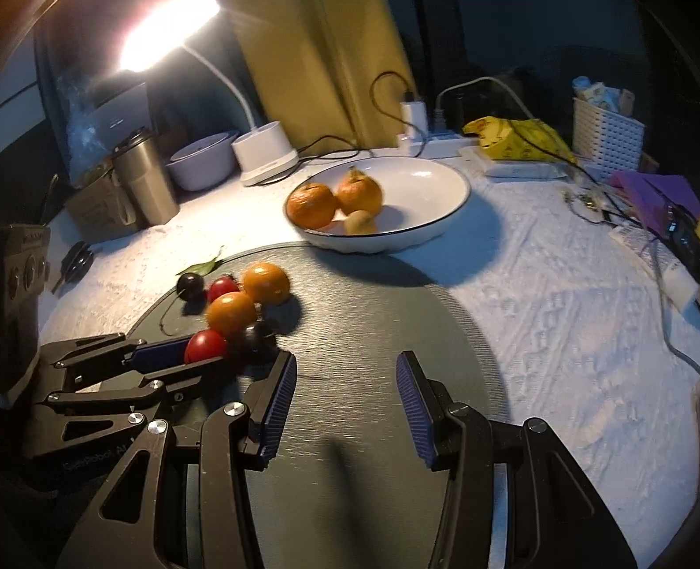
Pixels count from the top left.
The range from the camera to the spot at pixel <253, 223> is 30.1 cm.
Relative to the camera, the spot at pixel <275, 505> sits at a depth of 9.6 cm.
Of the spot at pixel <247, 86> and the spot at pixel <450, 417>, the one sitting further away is the spot at pixel <247, 86>.
